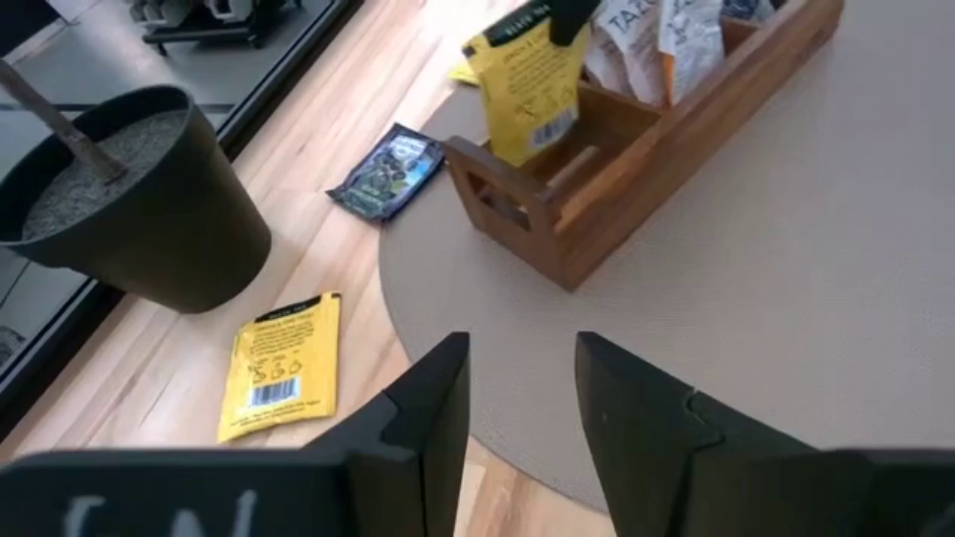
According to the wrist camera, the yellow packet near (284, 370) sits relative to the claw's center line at 8.0 cm down.
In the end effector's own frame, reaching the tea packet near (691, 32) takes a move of 9.1 cm to the right, 8.6 cm up and 16.2 cm forward.
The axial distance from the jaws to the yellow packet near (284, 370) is 12.4 cm.
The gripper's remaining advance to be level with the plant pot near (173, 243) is 15.0 cm.
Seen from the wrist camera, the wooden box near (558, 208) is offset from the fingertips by 2.2 cm to the right.
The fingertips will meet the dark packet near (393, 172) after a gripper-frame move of 7.1 cm to the left, 0.8 cm up and 23.3 cm forward.
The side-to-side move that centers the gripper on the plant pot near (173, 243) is 17.6 cm to the left.
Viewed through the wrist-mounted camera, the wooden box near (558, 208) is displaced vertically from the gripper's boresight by 1.2 cm up.
